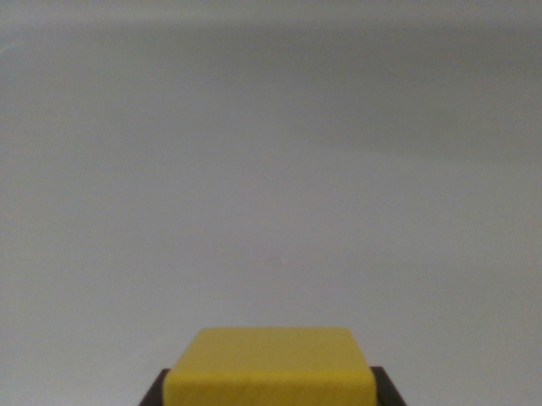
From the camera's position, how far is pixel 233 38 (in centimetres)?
39.2

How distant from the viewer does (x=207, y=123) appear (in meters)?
0.394

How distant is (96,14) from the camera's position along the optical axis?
0.394m

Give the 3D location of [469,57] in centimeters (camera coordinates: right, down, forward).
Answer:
(14.4, -11.1, 38.4)

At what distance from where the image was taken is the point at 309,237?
0.391m

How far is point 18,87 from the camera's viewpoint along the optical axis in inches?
15.71

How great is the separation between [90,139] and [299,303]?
0.663 feet

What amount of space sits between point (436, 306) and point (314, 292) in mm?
91

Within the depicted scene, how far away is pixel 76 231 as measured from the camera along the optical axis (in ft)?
1.305

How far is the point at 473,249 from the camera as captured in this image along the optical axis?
1.263ft

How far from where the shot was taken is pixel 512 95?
38.3cm

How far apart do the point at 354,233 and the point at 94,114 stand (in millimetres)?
218

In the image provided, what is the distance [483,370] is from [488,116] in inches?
7.35

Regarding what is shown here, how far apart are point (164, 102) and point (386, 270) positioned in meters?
0.210

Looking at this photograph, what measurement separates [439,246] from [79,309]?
0.906 ft

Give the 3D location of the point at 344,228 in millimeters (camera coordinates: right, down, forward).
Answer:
(53, 15, 390)

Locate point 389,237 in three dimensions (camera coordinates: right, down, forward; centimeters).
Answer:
(8.7, 2.2, 38.8)

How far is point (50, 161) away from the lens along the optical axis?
1.308ft
